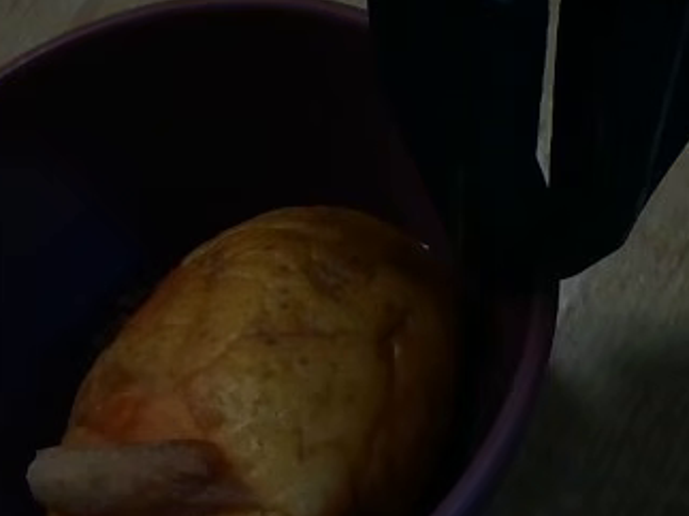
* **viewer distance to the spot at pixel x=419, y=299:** 12.4 centimetres
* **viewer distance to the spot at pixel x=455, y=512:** 9.0 centimetres
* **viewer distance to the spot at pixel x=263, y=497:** 10.8 centimetres
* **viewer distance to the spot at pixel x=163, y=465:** 10.8 centimetres
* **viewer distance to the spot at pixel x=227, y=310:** 11.8 centimetres
